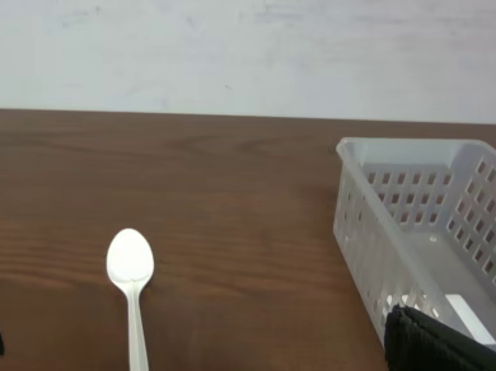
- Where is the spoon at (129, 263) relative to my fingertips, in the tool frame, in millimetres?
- You'd move 47 millimetres to the left, 132 millimetres down and 199 millimetres forward.
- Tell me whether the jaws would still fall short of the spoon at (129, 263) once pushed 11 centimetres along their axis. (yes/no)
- Yes
